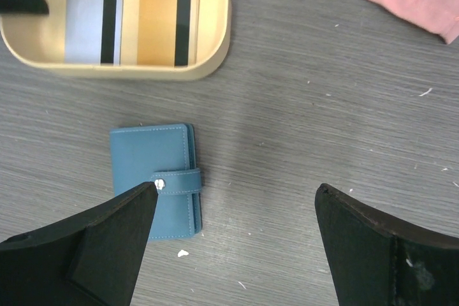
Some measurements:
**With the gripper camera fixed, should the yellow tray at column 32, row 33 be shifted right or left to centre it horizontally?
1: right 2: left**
1

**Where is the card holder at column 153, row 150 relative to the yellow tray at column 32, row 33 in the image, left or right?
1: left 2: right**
2

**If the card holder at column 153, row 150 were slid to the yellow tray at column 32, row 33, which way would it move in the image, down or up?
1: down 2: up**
2

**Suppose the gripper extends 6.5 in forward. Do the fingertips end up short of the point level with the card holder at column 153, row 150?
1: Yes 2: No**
2

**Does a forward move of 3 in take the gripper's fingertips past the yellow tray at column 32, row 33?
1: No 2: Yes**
1

